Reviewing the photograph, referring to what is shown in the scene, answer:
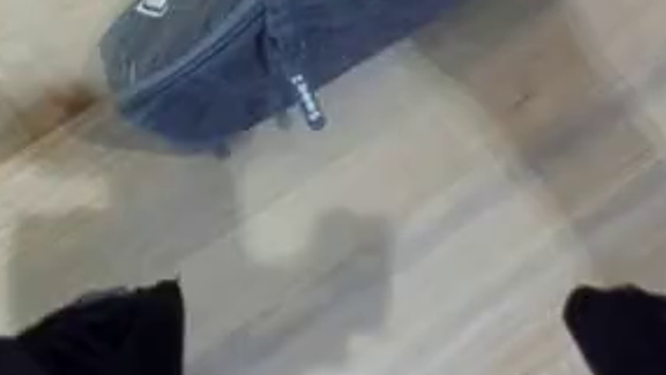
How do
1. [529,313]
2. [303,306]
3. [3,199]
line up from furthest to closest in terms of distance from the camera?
[529,313] → [303,306] → [3,199]

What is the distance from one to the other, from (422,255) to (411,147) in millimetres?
58

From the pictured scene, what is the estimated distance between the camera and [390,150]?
1.521 ft

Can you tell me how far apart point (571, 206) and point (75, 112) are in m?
0.274

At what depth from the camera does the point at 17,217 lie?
0.402 meters

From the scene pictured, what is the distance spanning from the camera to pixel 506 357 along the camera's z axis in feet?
1.590

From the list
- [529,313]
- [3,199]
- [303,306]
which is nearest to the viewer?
[3,199]

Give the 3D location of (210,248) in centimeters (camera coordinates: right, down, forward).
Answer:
(-6.3, 3.1, 43.3)

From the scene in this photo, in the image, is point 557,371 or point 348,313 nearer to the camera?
point 348,313

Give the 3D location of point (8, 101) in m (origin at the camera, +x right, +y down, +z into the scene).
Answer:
(-0.159, -0.043, 0.401)

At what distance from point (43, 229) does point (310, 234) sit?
0.139 m

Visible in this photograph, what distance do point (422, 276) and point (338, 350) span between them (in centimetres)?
6.1

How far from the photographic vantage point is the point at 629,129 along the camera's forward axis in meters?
0.508

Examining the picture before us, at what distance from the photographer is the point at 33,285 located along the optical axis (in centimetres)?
40.4

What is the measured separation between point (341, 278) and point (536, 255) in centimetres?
11.2

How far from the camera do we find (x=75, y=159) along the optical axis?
41.1cm

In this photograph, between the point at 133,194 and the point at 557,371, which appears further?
the point at 557,371

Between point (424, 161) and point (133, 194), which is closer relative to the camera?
point (133, 194)

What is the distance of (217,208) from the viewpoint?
0.434 m

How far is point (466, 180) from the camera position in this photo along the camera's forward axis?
477 mm

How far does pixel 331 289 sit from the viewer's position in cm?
45.3

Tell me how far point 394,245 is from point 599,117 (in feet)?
0.446

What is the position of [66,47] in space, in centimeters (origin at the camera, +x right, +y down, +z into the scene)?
(-13.2, -7.0, 41.0)
